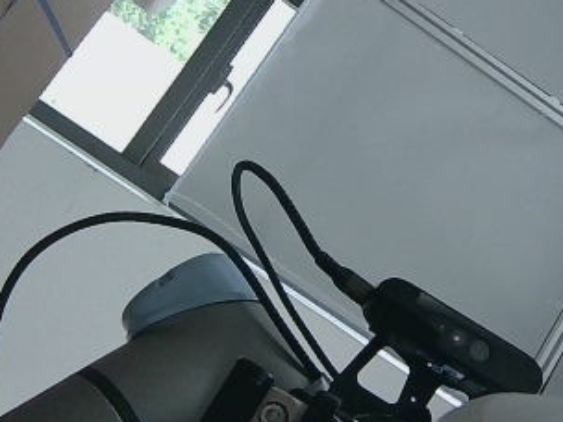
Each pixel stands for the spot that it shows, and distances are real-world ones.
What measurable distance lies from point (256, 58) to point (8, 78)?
1.759m

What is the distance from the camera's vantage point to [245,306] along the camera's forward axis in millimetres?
532

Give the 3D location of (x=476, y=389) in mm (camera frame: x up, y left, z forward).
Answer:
(-87, -95, 421)

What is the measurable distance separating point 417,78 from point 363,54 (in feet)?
0.629

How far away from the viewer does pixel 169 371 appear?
495 mm

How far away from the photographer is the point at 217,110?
2816 millimetres

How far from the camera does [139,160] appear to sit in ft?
9.078

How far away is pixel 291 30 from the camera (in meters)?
2.733

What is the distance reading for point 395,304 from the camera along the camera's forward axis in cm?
42.2

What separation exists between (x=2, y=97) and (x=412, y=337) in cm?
87.7

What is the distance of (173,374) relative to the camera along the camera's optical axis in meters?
0.494

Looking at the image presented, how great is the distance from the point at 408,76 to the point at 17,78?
69.95 inches

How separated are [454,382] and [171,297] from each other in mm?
189

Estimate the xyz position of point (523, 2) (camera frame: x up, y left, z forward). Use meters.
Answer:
(0.710, -0.824, 2.848)

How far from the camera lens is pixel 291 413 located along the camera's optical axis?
14.10 inches

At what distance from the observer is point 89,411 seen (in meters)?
0.476

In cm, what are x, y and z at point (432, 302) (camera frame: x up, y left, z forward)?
(-4.5, -7.4, 42.4)
